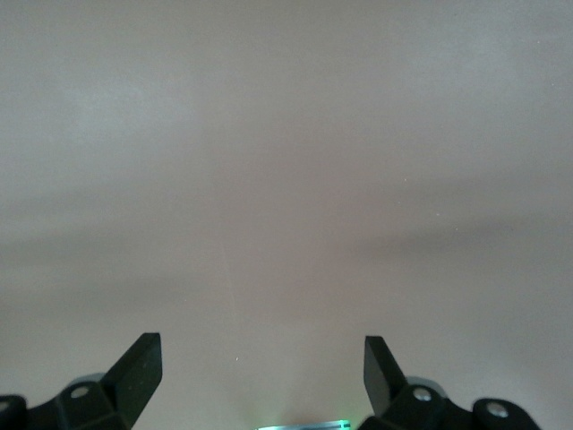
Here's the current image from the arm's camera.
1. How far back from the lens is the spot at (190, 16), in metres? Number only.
0.488
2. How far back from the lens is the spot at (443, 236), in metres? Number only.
0.556
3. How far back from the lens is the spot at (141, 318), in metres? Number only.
0.595
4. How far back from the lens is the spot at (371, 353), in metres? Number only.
0.134
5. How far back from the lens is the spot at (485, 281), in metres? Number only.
0.573
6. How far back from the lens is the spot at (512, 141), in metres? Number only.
0.522
